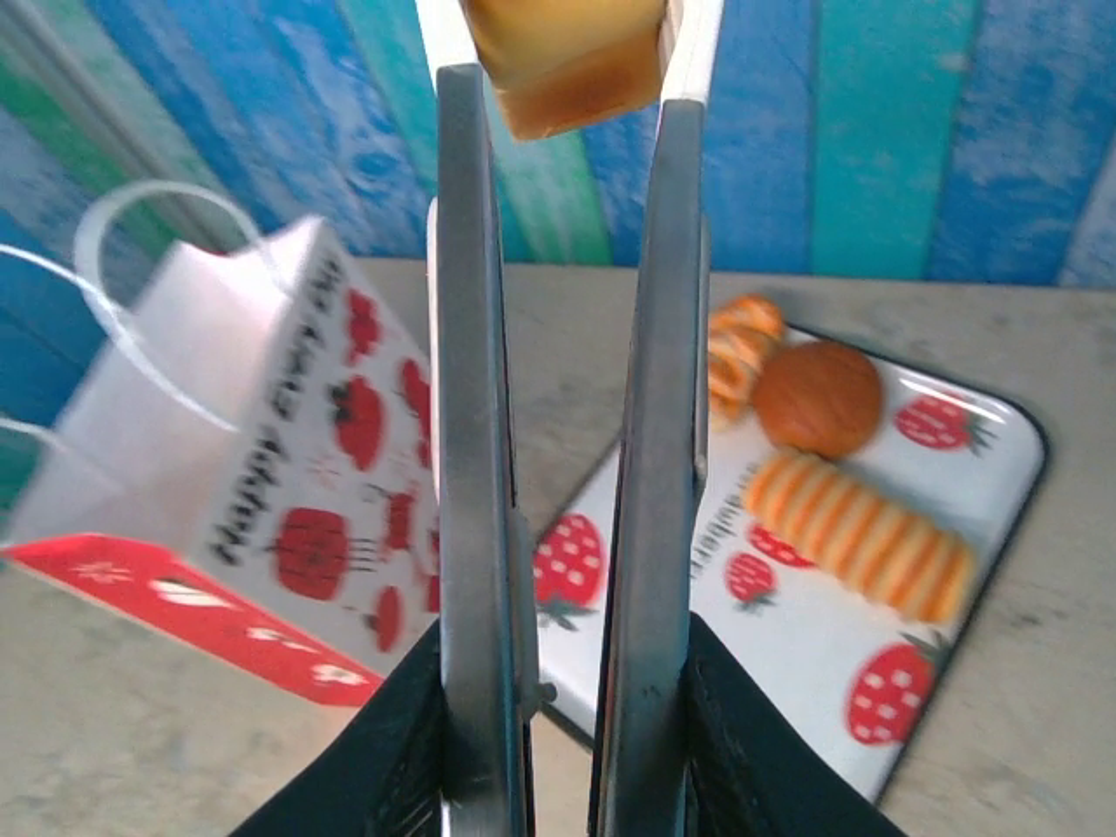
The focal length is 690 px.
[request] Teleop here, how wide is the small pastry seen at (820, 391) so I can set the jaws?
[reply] Roughly 87 mm
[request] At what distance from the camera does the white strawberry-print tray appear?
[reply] Roughly 416 mm
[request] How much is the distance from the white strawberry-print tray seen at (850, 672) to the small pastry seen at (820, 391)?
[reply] Roughly 185 mm
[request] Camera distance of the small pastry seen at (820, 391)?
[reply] Roughly 478 mm
